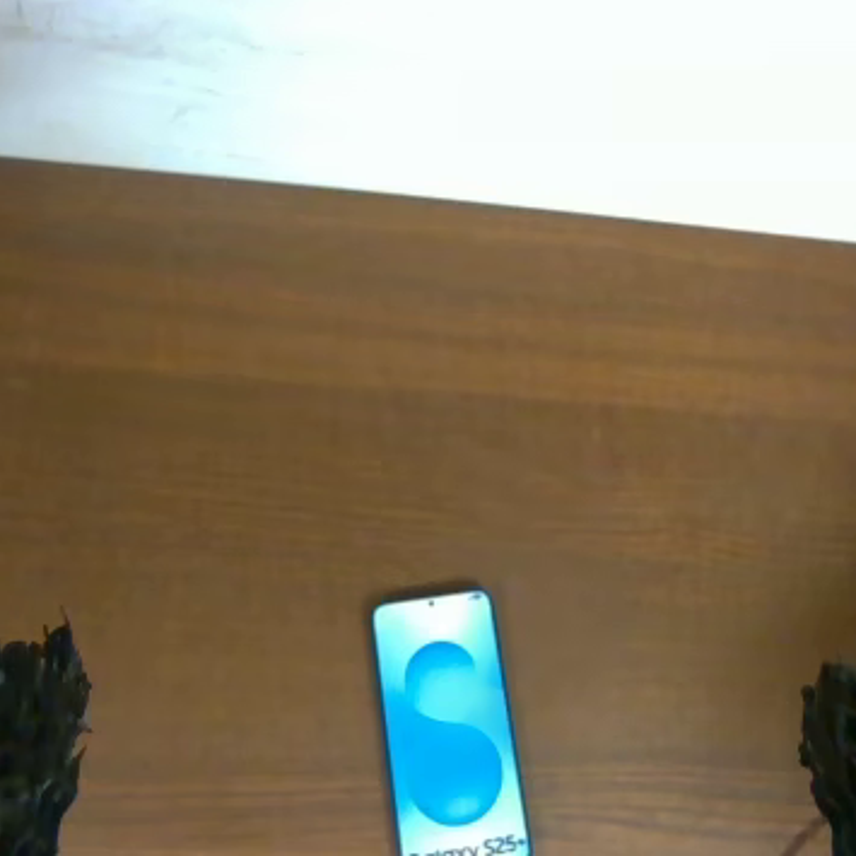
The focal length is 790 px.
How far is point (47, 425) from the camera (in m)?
0.484
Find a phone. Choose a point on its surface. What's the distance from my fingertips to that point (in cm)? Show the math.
Where the fingertips would meet: at (451, 700), depth: about 9.5 cm
Phone: at (454, 775), depth: about 45.1 cm
Ahead = object depth - fingertip depth = 45.1 - 9.5 = 35.6 cm
Right of the fingertips: about -0.2 cm
Down from the fingertips: about 16.9 cm
Total distance = sqrt(ahead^2 + right^2 + down^2) = sqrt(35.6^2 + (-0.2)^2 + 16.9^2) = 39.4 cm
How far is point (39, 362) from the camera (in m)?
0.494
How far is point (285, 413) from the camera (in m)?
0.506
